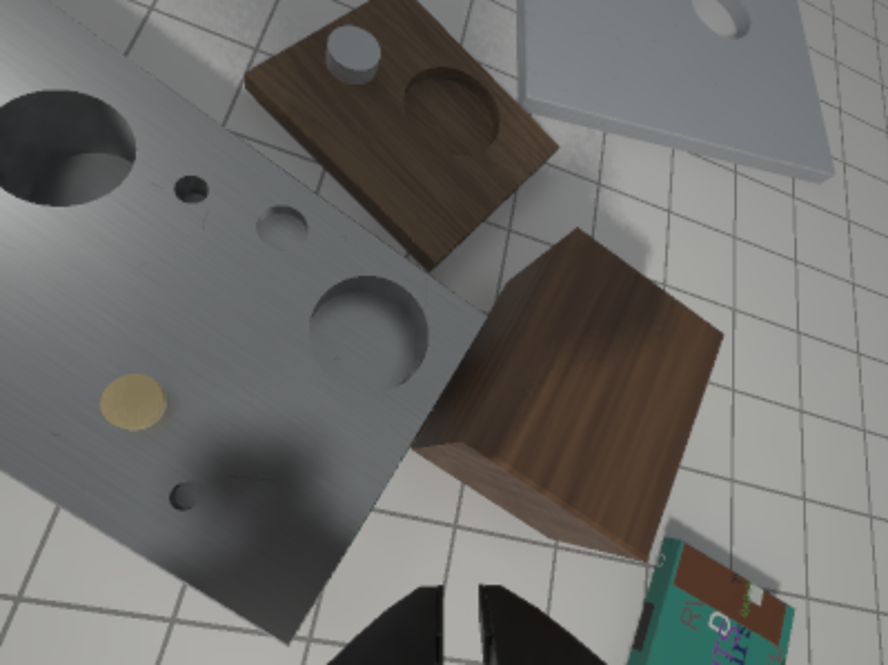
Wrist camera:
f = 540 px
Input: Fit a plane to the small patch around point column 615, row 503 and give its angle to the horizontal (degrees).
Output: approximately 0 deg
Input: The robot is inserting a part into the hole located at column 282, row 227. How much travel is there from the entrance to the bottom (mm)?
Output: approximately 5 millimeters
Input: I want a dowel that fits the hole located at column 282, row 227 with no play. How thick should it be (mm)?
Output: approximately 14 millimeters
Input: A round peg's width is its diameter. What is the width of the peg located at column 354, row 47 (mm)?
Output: approximately 19 millimeters
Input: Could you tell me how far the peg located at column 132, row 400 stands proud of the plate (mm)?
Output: approximately 6 millimeters
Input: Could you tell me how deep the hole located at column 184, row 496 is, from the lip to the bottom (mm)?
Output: approximately 9 millimeters
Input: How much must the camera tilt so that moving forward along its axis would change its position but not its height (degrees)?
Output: approximately 68 deg
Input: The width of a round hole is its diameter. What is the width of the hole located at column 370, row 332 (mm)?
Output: approximately 34 millimeters
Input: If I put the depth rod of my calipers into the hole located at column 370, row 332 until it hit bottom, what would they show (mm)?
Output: approximately 14 millimeters
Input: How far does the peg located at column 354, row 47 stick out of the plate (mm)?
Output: approximately 8 millimeters
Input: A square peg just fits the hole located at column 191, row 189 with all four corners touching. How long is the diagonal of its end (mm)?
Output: approximately 9 millimeters
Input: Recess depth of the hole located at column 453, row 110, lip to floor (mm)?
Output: approximately 7 millimeters
